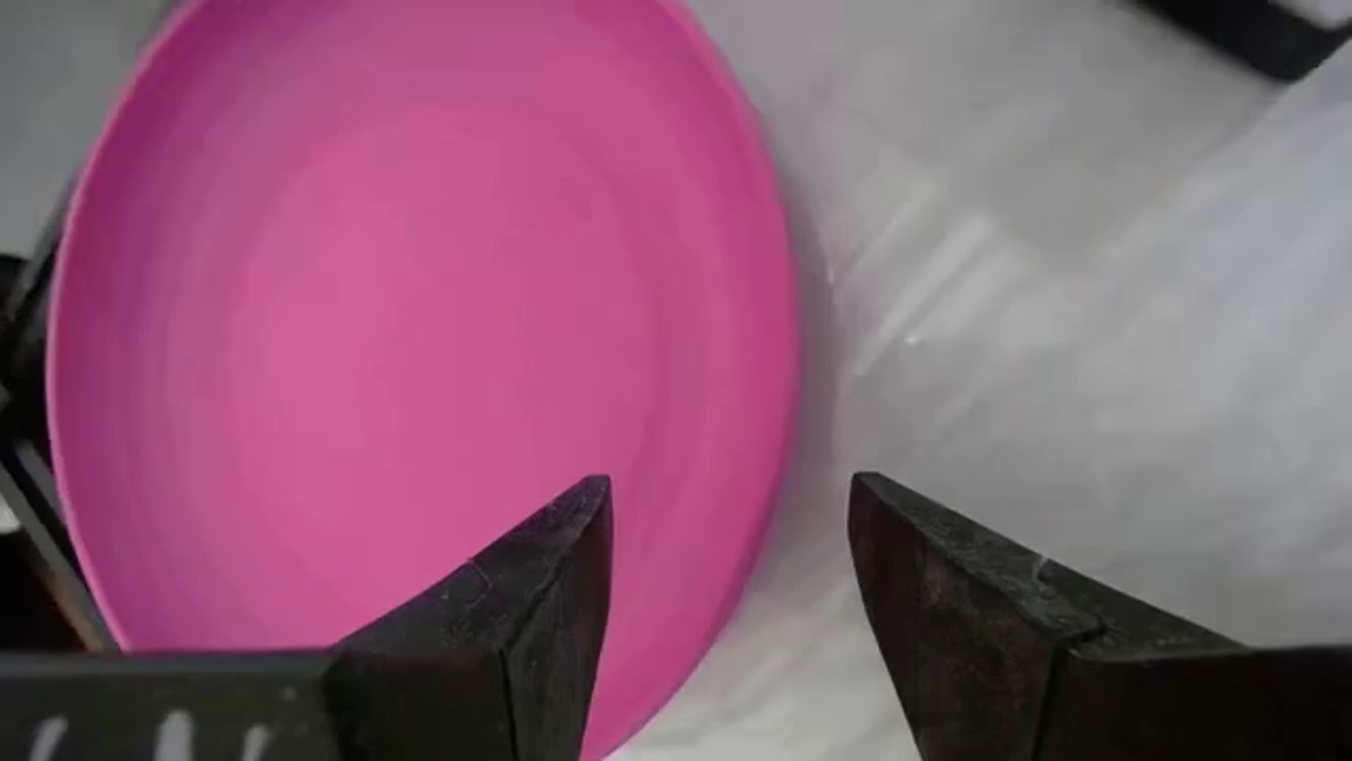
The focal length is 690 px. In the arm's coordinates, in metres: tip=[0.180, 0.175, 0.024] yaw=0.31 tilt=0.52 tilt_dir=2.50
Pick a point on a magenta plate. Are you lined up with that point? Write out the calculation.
Magenta plate: at (404, 341)
Going straight down, the gripper lands at: (768, 496)
Offset right in the picture ≈ -0.095 m
Offset up in the picture ≈ 0.035 m
Picture right, in the arm's axes = (cos(yaw), sin(yaw)) = (cos(0.31), sin(0.31)) = (0.952, 0.305)
Picture up, in the arm's axes = (-sin(yaw), cos(yaw)) = (-0.305, 0.952)
Move = offset right × picture right + offset up × picture up = -0.095 × (0.952, 0.305) + 0.035 × (-0.305, 0.952) = (-0.101, 0.004) m
New position = tip + move = (0.180, 0.175) + (-0.101, 0.004) = (0.079, 0.179) m
Distance to move = √((-0.101)² + 0.004²) = 0.101 m
Lined up (within 0.02 m)? 0.101 ≥ 0.02, so no
